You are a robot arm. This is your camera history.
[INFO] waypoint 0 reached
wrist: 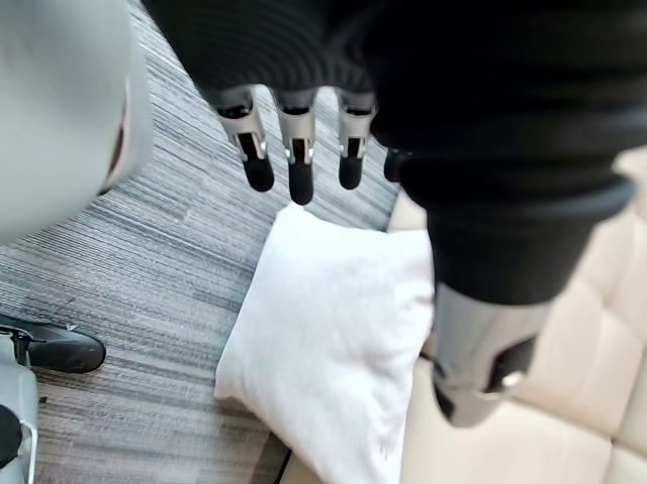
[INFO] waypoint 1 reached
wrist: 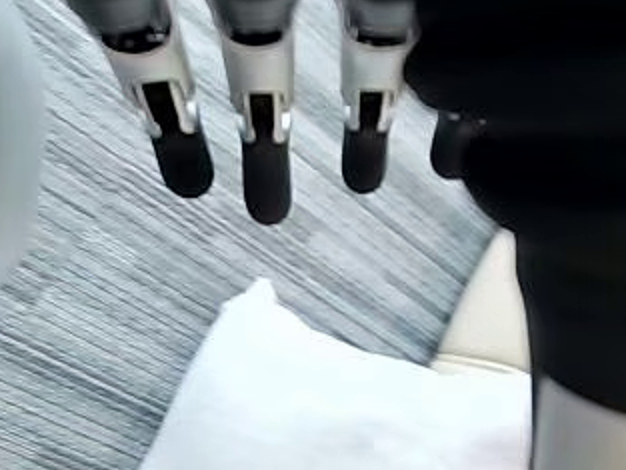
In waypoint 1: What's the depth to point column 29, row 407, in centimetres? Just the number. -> 53.5
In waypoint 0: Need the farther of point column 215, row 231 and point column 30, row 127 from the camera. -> point column 215, row 231
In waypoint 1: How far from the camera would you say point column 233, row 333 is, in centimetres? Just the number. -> 56.5
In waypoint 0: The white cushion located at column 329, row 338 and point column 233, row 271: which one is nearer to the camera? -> white cushion located at column 329, row 338
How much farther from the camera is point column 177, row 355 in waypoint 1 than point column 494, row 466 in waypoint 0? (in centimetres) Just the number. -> 19.6
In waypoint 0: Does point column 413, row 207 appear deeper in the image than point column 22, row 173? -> Yes
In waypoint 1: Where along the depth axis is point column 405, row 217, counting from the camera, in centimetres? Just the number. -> 73.0
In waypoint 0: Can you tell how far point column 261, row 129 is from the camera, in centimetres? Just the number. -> 14.1
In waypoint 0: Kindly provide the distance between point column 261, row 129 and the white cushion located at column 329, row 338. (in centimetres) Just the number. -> 32.4
